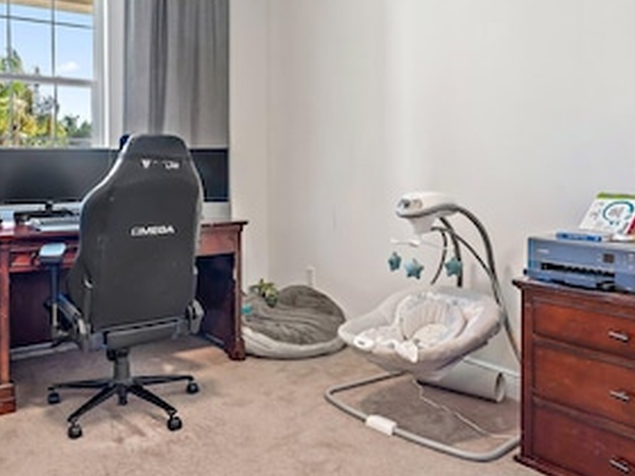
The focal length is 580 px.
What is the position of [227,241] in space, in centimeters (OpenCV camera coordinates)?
(-52, 1, 322)

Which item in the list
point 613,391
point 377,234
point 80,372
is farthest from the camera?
point 377,234

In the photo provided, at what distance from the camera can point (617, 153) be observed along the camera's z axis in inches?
101

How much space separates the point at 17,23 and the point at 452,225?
9.17 feet

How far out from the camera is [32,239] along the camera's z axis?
250 centimetres

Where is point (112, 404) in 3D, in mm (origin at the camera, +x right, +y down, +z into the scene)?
(-961, 755, 2650)

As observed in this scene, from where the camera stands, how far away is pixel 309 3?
3.96 meters

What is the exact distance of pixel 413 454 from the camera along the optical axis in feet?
7.82

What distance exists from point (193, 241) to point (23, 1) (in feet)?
6.80

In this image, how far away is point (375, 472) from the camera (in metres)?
2.23

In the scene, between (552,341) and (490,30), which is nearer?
(552,341)

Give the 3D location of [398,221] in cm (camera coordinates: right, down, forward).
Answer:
(43, -12, 355)

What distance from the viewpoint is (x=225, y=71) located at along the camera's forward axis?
400 cm

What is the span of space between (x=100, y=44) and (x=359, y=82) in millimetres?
1689

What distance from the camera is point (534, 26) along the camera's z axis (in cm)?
278

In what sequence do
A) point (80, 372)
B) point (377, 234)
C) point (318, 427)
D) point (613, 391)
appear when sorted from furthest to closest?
point (377, 234) → point (80, 372) → point (318, 427) → point (613, 391)

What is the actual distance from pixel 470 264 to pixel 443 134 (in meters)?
0.69

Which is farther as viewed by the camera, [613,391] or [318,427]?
[318,427]

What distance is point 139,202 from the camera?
7.37ft

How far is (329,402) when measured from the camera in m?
2.81

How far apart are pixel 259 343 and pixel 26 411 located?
130cm

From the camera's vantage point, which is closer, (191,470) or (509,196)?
(191,470)

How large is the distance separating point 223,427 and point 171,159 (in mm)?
1137
